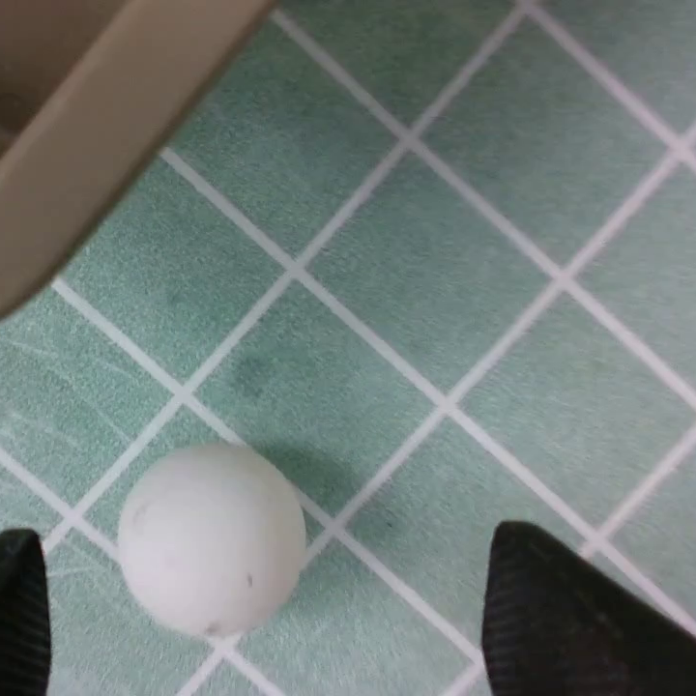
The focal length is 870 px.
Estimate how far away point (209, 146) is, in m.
0.200
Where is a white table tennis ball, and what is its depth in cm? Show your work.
Position in the image: (210, 523)
Endpoints: (211, 445), (211, 635)
Size in the image = 635 − 445 = 190 px
Real size ≈ 3.8 cm
Distance = focal length × real size ÷ size in the image = 870 × 3.8 ÷ 190 = 17.4 cm
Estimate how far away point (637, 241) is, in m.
0.203
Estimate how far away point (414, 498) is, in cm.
20.9
